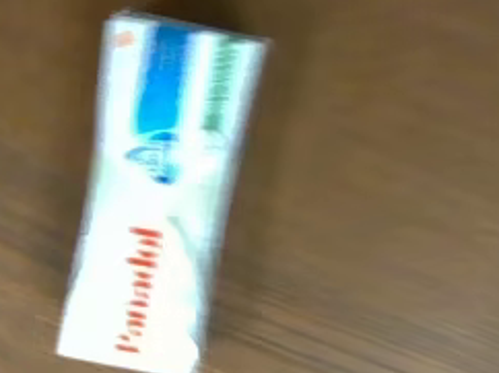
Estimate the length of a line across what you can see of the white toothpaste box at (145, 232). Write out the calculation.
Physical span ≈ 12.0 cm
Opposite edges: (119, 366), (188, 23)
Apparent span = √((188 − 119)² + (366 − 23)²) = 350 px
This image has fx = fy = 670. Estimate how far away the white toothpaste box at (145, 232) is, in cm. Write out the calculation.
Distance from the camera = focal length × physical span / apparent span = 670 × 12.0 / 350 = 23.0 cm
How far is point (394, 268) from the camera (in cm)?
26.0
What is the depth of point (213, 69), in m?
0.22
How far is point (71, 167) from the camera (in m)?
0.26
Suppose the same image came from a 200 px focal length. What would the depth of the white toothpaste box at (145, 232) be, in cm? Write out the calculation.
Distance from the camera = focal length × physical span / apparent span = 200 × 12.0 / 350 = 6.9 cm
